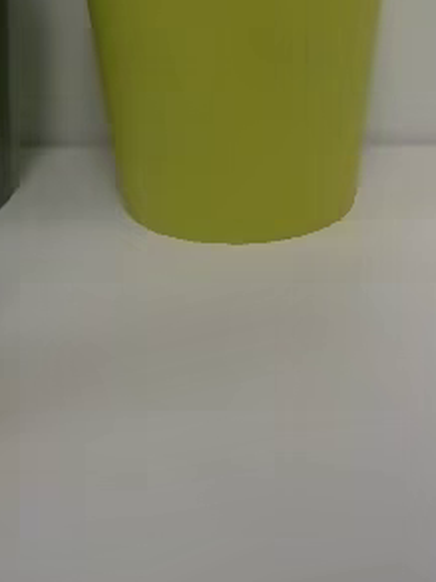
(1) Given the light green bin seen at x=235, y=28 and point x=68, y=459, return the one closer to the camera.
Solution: Point x=68, y=459
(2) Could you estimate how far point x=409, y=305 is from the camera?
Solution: 0.401 m
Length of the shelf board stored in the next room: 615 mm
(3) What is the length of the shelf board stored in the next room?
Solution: The shelf board stored in the next room is 615 mm long.
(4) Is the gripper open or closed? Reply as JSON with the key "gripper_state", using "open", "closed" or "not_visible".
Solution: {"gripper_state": "not_visible"}
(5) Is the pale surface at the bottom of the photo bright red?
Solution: No, it's whitish gray.
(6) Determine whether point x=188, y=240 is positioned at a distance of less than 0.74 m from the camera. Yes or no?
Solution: Yes
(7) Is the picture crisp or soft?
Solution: Soft, with little fine detail.
